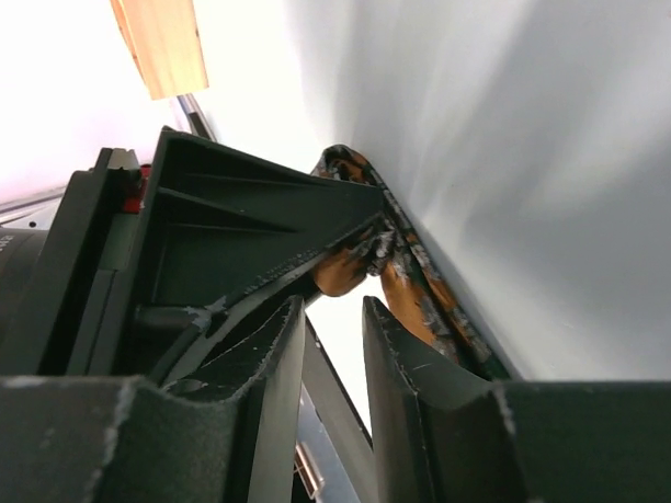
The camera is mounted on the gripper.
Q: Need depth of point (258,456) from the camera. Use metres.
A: Around 0.063 metres
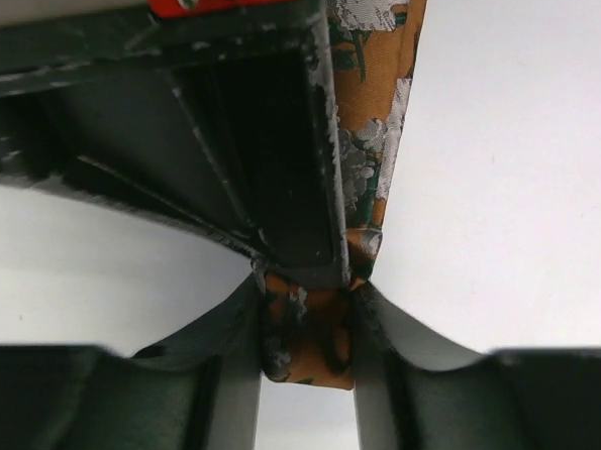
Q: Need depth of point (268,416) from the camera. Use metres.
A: Around 0.170 metres
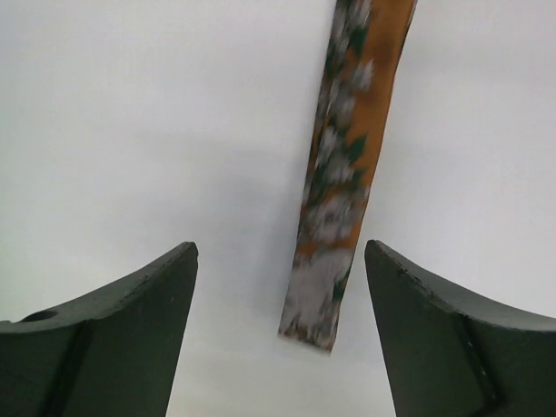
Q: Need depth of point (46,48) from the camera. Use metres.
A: Around 0.235 metres
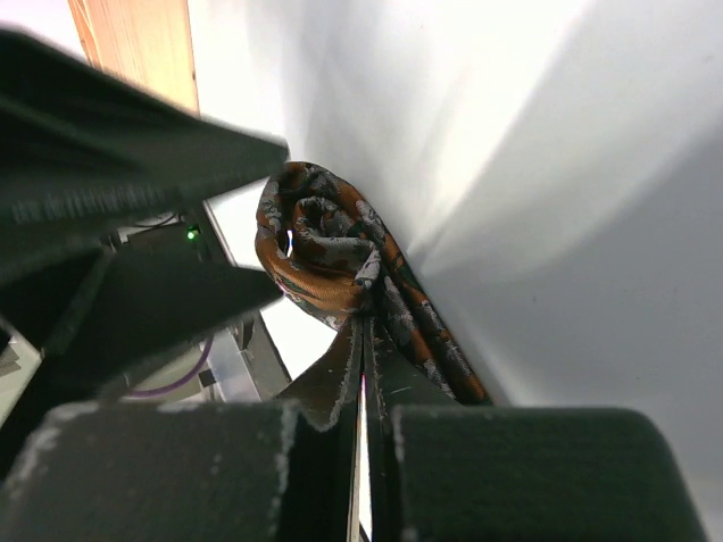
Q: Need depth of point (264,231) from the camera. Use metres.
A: Around 0.147 metres
